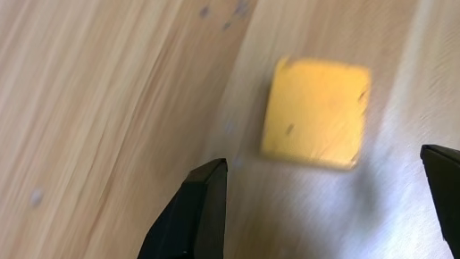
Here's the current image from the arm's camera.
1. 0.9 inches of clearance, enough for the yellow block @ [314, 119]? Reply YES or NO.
NO
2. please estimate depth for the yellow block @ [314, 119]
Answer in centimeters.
about 14.3 centimeters
